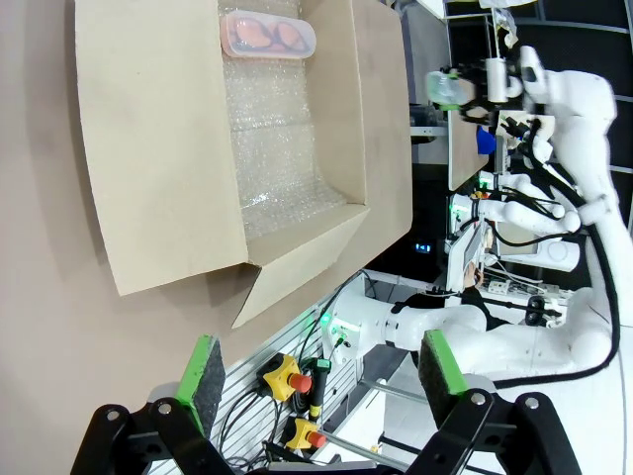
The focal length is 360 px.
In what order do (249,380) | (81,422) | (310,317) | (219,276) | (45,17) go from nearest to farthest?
(45,17)
(81,422)
(219,276)
(249,380)
(310,317)

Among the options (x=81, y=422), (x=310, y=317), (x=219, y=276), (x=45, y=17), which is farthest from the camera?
(x=310, y=317)

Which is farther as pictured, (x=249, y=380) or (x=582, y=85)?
(x=249, y=380)

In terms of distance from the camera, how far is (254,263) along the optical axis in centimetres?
35.8

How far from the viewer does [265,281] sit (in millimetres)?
387

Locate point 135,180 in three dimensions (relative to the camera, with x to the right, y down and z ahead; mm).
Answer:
(-152, -53, 276)

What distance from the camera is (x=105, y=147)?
0.255 meters

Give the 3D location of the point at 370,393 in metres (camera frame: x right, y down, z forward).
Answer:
(0.197, 0.535, 1.195)

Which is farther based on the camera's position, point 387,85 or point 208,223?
point 387,85

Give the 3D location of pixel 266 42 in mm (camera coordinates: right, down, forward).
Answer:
(-62, -255, 406)

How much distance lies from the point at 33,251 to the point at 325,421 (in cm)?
101.7

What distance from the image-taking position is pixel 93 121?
0.802ft

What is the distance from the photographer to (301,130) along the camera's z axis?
0.527 metres

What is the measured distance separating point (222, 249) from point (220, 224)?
2.5cm

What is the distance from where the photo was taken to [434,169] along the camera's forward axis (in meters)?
2.222

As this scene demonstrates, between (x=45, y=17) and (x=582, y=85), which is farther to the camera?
(x=582, y=85)

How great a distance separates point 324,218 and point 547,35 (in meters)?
4.690

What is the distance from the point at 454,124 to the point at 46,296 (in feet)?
6.135

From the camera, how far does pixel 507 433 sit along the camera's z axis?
88 millimetres

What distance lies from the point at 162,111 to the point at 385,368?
368.5cm

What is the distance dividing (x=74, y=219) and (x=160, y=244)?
93 mm

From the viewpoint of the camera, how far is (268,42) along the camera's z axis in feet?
1.336

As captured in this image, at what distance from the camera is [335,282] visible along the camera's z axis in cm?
68.6
